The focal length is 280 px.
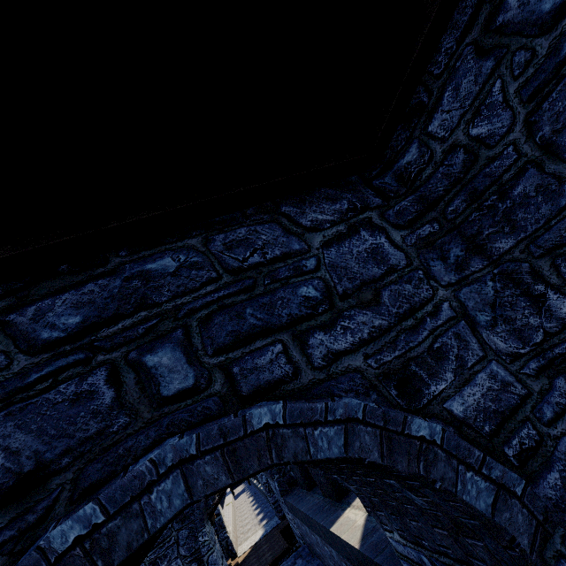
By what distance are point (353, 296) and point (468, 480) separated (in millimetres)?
1269

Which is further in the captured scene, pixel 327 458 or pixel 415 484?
pixel 415 484

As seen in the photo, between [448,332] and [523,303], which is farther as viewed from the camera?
[523,303]

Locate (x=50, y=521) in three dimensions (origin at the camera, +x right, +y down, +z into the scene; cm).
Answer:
(-106, 109, 130)

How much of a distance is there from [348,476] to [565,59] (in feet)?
11.7

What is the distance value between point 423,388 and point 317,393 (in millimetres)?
738

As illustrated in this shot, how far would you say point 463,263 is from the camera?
2.53 meters

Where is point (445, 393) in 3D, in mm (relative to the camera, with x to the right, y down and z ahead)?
(1094, 742, 1908)

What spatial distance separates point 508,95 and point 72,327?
3.40 meters

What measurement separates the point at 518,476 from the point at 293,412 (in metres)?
1.33

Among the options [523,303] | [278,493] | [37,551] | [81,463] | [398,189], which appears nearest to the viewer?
[37,551]

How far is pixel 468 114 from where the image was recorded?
91.6 inches

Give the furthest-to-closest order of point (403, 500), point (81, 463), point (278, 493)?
point (278, 493)
point (403, 500)
point (81, 463)

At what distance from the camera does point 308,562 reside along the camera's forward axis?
912 centimetres

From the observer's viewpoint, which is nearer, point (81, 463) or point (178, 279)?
point (81, 463)

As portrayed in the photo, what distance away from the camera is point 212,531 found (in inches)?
443

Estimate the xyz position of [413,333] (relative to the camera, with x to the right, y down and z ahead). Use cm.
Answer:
(97, 38, 212)

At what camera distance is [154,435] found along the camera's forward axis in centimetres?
153

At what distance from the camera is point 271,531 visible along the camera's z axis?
16.4 m

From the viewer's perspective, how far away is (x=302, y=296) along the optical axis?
2.14 metres

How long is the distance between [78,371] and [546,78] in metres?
3.49

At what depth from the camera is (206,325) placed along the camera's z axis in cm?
190

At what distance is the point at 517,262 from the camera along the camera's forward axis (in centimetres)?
237
